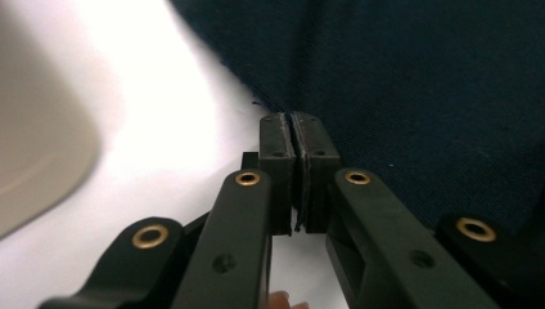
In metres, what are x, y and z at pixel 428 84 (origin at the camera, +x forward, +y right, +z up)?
(0.165, 0.094, 0.042)

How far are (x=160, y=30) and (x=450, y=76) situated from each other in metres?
0.176

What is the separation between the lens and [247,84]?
0.452ft

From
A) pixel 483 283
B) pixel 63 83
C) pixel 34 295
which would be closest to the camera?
pixel 483 283

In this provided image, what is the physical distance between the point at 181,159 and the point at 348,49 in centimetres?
11.6

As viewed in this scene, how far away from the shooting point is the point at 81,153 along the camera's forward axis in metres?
0.119

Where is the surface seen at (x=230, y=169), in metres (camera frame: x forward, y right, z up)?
(0.118, -0.017, -0.006)

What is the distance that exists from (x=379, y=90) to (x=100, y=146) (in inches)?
5.70

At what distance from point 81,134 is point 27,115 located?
2.9 cm

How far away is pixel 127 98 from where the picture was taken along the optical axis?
13.5 cm

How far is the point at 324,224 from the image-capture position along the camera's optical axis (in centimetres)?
9.0

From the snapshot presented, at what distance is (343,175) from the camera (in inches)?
3.09

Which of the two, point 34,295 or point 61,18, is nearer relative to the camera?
point 34,295

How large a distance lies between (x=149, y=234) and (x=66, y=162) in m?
0.081

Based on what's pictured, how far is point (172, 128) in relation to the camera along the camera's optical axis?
12.7 centimetres

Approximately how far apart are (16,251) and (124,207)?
3.8cm

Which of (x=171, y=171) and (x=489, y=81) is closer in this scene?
(x=171, y=171)

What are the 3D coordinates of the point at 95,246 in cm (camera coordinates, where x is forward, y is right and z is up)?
(10.2, -6.5, -3.4)

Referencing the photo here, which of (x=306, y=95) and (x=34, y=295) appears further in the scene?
(x=306, y=95)

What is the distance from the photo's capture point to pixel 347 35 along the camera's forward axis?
0.560 ft

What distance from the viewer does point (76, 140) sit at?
122 mm

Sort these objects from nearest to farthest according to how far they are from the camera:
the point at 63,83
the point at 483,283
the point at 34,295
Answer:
1. the point at 483,283
2. the point at 34,295
3. the point at 63,83

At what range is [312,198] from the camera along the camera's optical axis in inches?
3.42
